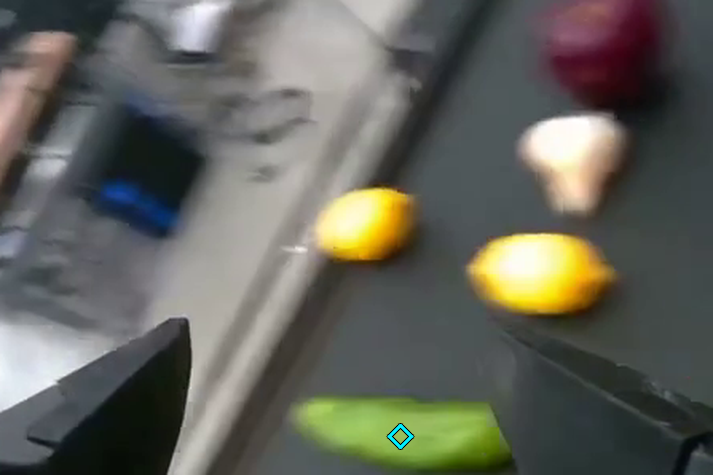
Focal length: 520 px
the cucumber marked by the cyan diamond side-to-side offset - right by 6cm
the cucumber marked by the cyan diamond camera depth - 33cm
